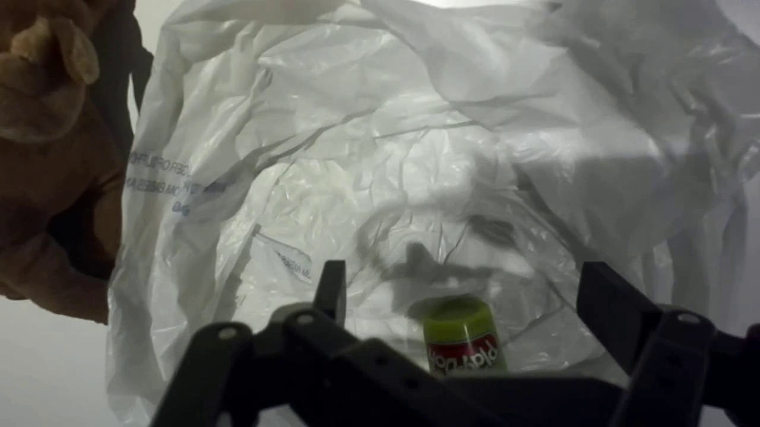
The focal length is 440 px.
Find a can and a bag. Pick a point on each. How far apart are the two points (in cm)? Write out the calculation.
Can: at (463, 346), depth ≈ 21.9 cm
Bag: at (465, 149), depth ≈ 22.6 cm
Offset across the image ≈ 10.0 cm
Depth offset = 22.6 - 21.9 = 0.7 cm
Total distance = √(offset across the image² + depth offset²) = √(10.0² + 0.7²) = 10.0 cm
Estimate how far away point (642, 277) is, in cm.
20.3
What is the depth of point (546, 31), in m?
0.17
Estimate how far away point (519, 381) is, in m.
0.09
